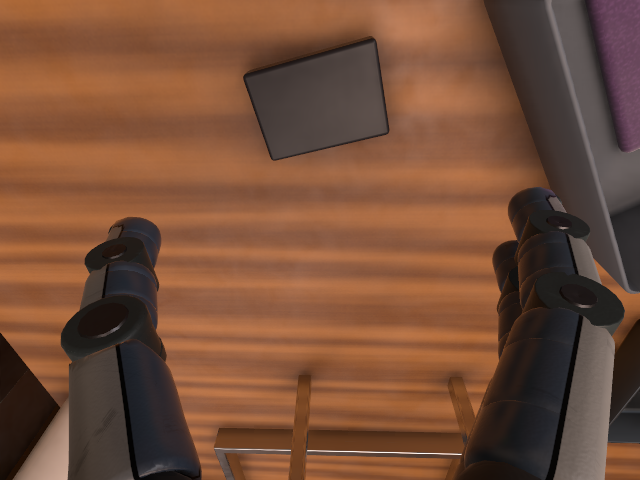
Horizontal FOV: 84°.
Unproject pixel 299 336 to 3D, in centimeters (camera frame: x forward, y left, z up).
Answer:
(41.7, 2.4, -11.3)

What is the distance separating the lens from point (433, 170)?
0.965ft

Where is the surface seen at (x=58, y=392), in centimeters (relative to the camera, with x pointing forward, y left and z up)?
(50.4, 37.1, -21.6)

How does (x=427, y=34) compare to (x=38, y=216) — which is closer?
(x=427, y=34)

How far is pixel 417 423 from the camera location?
0.514m

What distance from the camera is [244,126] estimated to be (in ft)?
0.917

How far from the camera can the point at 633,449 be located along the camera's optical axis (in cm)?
53.3

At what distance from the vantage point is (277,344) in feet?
1.401

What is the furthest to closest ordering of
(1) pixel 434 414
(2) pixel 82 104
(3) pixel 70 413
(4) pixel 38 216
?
(1) pixel 434 414, (4) pixel 38 216, (2) pixel 82 104, (3) pixel 70 413

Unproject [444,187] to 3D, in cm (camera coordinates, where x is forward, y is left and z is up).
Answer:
(30.3, -10.6, 4.5)

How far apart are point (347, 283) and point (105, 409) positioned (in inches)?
12.40

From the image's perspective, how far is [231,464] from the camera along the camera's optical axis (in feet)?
1.828

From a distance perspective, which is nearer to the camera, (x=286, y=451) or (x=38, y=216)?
(x=38, y=216)

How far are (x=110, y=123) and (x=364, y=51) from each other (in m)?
0.204

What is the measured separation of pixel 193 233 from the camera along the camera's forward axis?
339 millimetres

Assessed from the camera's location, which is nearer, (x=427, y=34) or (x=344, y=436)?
(x=427, y=34)

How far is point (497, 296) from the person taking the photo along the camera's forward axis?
37.0 centimetres

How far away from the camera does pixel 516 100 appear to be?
0.261 m

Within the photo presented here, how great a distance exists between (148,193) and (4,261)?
0.193 meters

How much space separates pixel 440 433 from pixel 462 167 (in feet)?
1.380

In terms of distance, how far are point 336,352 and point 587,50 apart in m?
0.363

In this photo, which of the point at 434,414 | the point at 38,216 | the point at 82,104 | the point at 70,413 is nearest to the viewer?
the point at 70,413

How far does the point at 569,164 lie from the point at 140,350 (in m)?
0.260
